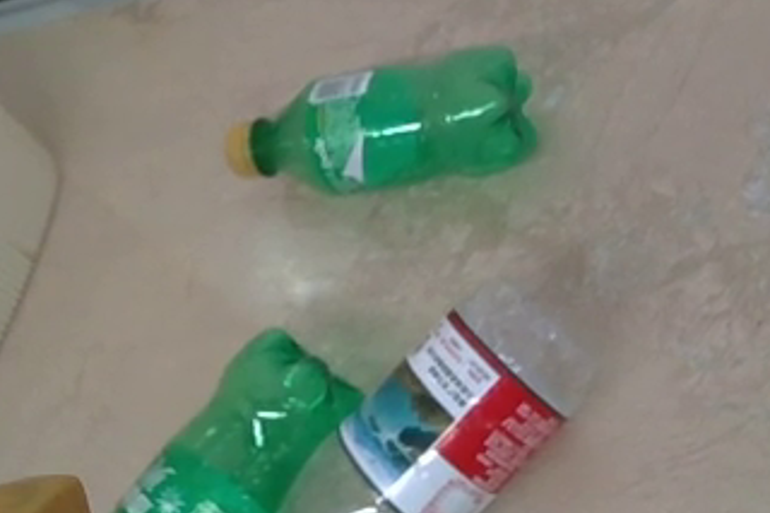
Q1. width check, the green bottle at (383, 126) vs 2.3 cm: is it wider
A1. Yes.

